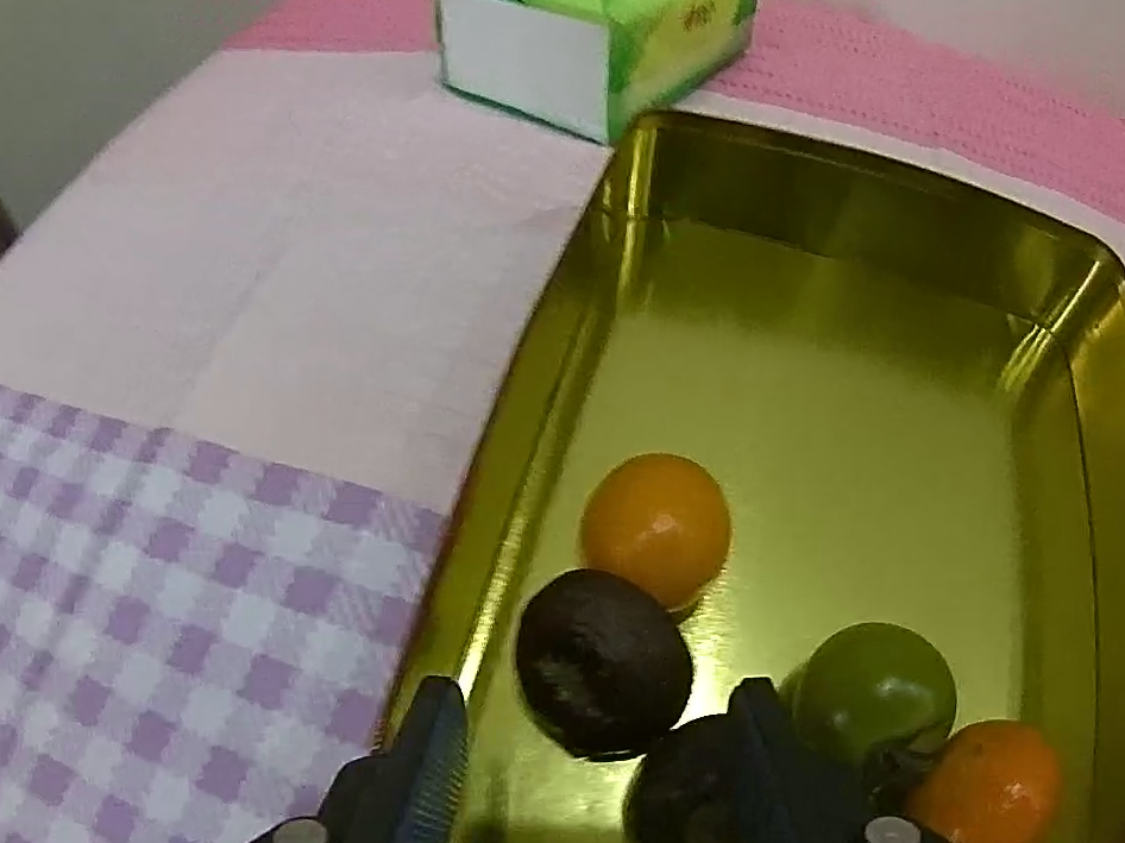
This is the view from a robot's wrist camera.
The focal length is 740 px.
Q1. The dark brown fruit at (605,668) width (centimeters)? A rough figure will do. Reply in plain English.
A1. Around 4 centimetres, I'd say.

